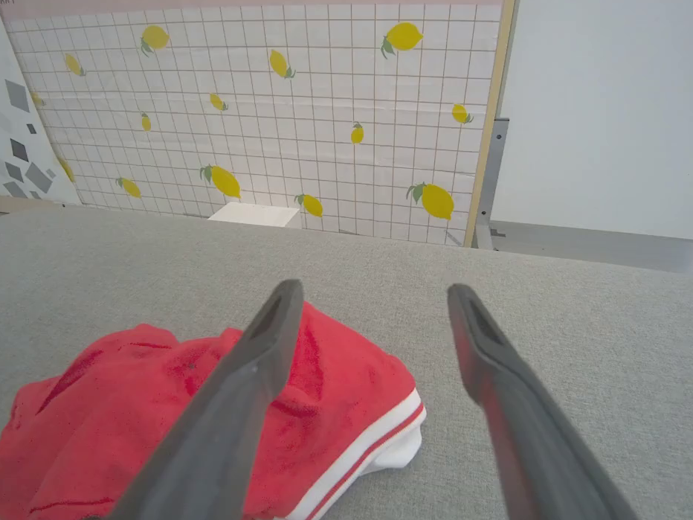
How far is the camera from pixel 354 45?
77.1cm

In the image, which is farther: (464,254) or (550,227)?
(550,227)

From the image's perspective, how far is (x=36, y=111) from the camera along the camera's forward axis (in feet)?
3.554

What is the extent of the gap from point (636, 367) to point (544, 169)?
0.851 meters

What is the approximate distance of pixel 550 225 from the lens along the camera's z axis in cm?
106.0

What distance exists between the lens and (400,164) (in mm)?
884

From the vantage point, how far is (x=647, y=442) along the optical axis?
8.52 inches

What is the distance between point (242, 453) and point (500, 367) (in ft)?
0.179

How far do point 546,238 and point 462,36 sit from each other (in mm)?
654

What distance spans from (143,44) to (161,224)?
0.658m

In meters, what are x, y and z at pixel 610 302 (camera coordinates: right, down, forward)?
(0.255, 0.041, 0.337)

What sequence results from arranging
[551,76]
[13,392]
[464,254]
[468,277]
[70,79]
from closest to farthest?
[13,392]
[468,277]
[464,254]
[551,76]
[70,79]

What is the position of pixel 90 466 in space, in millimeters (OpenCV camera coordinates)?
(-108, 88, 157)

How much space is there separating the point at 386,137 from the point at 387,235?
259 mm

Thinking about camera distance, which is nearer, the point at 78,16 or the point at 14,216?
the point at 14,216

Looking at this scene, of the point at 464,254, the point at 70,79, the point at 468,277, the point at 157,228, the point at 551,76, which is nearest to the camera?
the point at 468,277

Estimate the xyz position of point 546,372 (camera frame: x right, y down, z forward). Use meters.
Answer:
(0.149, 0.083, 0.264)

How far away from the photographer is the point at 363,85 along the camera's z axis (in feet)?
2.654

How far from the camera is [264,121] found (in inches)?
36.11

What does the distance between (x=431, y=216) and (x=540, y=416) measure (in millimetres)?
901

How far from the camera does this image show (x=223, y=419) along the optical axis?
2.67 inches

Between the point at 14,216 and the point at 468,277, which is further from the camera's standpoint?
the point at 14,216

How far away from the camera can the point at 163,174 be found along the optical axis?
109.2cm
